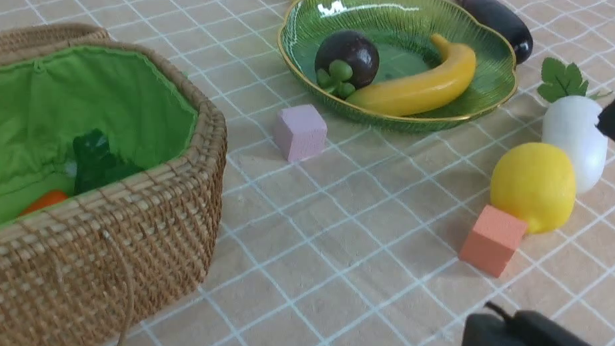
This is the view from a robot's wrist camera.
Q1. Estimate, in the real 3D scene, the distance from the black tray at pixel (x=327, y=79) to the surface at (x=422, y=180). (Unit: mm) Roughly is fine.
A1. no black tray in view

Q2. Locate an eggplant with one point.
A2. (x=495, y=18)

